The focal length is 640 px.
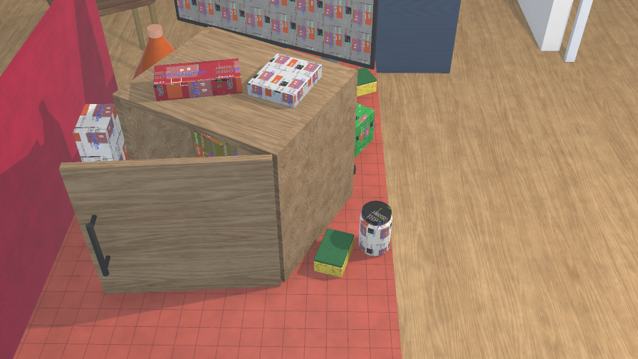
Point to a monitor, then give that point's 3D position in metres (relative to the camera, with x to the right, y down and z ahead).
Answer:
[295, 24], at (-0.054, -0.361, 1.491)

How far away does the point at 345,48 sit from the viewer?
1.468m

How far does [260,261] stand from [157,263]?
0.596ft

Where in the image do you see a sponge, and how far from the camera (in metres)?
(334, 253), 1.208 metres

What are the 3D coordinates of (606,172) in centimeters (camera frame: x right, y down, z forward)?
(120.2, -3.1, 267.7)

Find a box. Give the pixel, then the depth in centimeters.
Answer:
[285,80], 110.5 centimeters

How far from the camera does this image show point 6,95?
128.5 centimetres

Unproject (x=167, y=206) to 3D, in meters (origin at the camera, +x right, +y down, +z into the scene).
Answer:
(-0.246, 0.043, 1.039)

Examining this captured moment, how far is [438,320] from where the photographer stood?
2126 millimetres

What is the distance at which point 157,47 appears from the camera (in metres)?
1.304

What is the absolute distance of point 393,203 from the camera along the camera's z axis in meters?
2.543

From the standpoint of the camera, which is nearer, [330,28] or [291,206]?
[291,206]

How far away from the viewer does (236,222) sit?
1073 millimetres

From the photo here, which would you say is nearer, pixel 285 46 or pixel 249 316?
pixel 249 316

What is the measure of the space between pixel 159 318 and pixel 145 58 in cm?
53.1

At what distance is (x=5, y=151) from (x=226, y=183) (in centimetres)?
55.5

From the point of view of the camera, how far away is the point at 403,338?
81.62 inches

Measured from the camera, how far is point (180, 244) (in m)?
1.101

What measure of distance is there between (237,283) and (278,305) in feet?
0.285

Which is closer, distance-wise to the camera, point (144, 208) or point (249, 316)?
point (144, 208)
